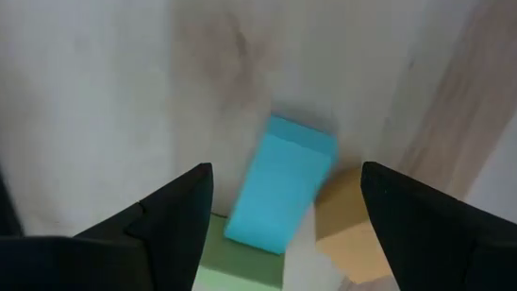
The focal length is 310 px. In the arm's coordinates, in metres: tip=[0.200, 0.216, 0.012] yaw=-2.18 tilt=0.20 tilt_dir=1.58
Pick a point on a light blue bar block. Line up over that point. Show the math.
Light blue bar block: at (279, 182)
Where the gripper would land: (288, 164)
Gap right in the image ≈ -0.004 m
Gap up in the image ≈ -0.009 m
Image right, in the arm's axes = (cos(yaw), sin(yaw)) = (cos(-2.18), sin(-2.18)) = (-0.572, -0.820)
Image up, in the arm's axes = (-sin(yaw), cos(yaw)) = (0.820, -0.572)
Move = gap right * image right + gap up * image up = -0.004 * (-0.572, -0.820) + (-0.009) * (0.820, -0.572) = (-0.005, 0.008) m
Target = tip + move = (0.200, 0.216) + (-0.005, 0.008) = (0.195, 0.224) m
Distance to move = sqrt((-0.005)^2 + 0.008^2) = 0.009 m
Already lined up (within 0.02 m)? 0.009 < 0.02, so yes
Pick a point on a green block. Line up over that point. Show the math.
Green block: at (238, 267)
Where the gripper would land: (288, 164)
Gap right in the image ≈ -0.020 m
Gap up in the image ≈ -0.050 m
Image right, in the arm's axes = (cos(yaw), sin(yaw)) = (cos(-2.18), sin(-2.18)) = (-0.572, -0.820)
Image up, in the arm's axes = (-sin(yaw), cos(yaw)) = (0.820, -0.572)
Move = gap right * image right + gap up * image up = -0.020 * (-0.572, -0.820) + (-0.050) * (0.820, -0.572) = (-0.030, 0.045) m
Target = tip + move = (0.200, 0.216) + (-0.030, 0.045) = (0.170, 0.261) m
Distance to move = sqrt((-0.030)^2 + 0.045^2) = 0.054 m
Already lined up (within 0.02 m)? 0.054 >= 0.02, so no
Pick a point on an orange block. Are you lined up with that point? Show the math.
Orange block: at (345, 235)
Where the gripper would land: (288, 164)
Gap right in the image ≈ 0.022 m
Gap up in the image ≈ -0.020 m
Image right, in the arm's axes = (cos(yaw), sin(yaw)) = (cos(-2.18), sin(-2.18)) = (-0.572, -0.820)
Image up, in the arm's axes = (-sin(yaw), cos(yaw)) = (0.820, -0.572)
Move = gap right * image right + gap up * image up = 0.022 * (-0.572, -0.820) + (-0.020) * (0.820, -0.572) = (-0.029, -0.007) m
Target = tip + move = (0.200, 0.216) + (-0.029, -0.007) = (0.171, 0.209) m
Distance to move = sqrt((-0.029)^2 + (-0.007)^2) = 0.030 m
Lined up (within 0.02 m)? 0.030 >= 0.02, so no
